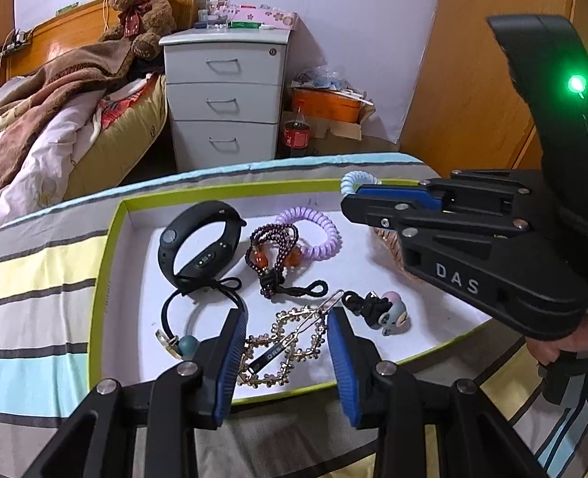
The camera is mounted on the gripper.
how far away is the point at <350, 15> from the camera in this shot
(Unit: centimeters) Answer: The point at <350, 15> sits about 90.2 cm away.
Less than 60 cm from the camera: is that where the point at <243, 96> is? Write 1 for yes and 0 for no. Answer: 0
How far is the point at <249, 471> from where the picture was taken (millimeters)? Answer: I'd estimate 106 mm.
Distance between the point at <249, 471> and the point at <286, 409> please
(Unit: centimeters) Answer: They're about 4.3 cm apart.
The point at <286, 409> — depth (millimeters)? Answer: Roughly 134 mm.
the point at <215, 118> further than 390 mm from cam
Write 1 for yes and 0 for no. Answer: 1
